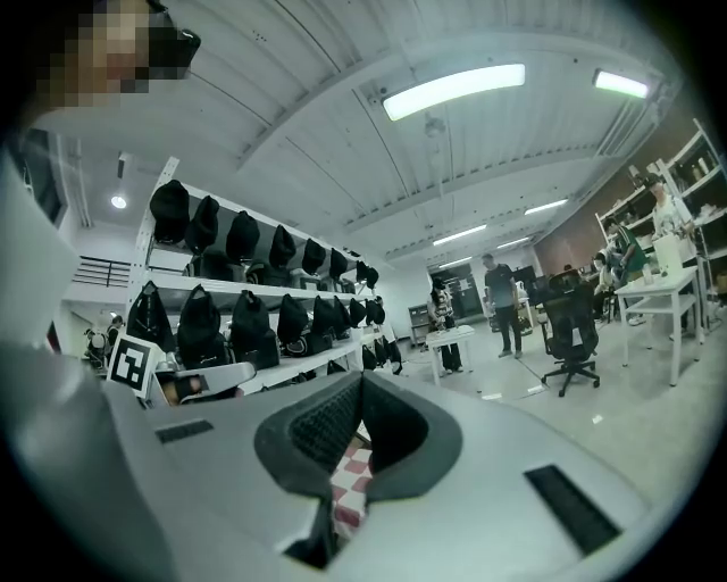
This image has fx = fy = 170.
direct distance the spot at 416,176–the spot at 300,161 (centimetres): 151
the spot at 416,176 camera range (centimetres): 206
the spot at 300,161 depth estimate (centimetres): 151
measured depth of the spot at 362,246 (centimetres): 386
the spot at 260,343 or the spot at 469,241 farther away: spot at 469,241
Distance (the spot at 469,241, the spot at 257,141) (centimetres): 496
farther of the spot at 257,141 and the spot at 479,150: spot at 479,150
